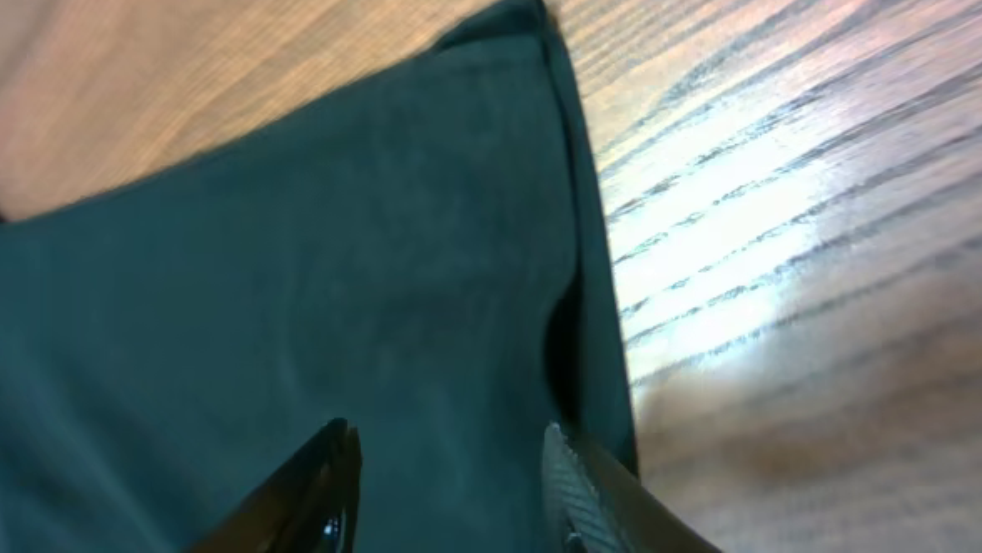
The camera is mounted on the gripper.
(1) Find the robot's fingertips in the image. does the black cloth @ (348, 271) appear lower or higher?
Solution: higher
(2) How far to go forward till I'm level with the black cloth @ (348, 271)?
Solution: about 9.7 centimetres
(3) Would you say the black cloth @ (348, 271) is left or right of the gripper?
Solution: left
